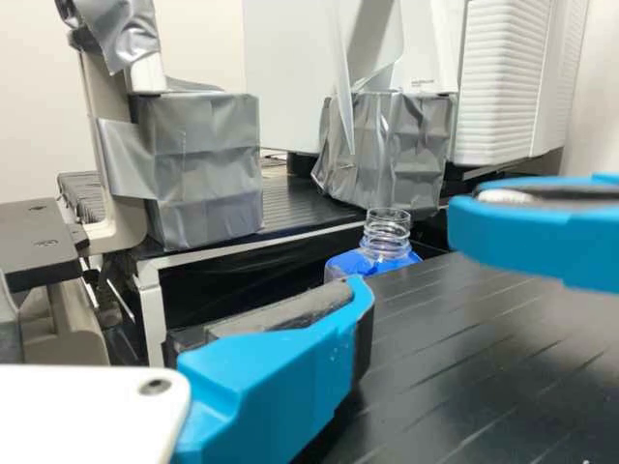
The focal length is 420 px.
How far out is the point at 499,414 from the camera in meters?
0.150

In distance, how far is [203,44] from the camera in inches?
37.27

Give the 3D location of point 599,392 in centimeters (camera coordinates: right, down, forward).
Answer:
(11.0, 6.1, 16.2)

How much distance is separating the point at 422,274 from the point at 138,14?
0.235 metres

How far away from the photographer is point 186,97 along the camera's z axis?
0.952 ft

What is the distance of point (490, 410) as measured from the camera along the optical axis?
0.500 feet

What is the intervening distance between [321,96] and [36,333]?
41.2 cm

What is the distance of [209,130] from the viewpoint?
0.997ft

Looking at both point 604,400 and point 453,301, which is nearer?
point 604,400

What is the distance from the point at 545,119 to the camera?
54.2cm

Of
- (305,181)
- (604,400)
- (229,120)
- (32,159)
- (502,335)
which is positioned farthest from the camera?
(32,159)

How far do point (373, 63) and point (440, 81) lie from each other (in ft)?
0.346

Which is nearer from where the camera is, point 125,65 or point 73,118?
point 125,65

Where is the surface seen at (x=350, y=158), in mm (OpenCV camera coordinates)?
(41, -74, 420)

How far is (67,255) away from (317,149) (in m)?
0.388

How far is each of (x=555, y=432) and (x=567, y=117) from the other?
61.4 cm

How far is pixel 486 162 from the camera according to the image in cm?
45.2

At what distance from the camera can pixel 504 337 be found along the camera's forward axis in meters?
0.200

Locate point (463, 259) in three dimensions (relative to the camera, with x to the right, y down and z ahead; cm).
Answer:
(10.8, 1.9, 29.8)

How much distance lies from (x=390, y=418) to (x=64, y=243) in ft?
0.700

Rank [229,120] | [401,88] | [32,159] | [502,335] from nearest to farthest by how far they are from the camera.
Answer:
[502,335]
[229,120]
[401,88]
[32,159]

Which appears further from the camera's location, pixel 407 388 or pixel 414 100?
pixel 414 100

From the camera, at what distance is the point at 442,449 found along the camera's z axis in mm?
135
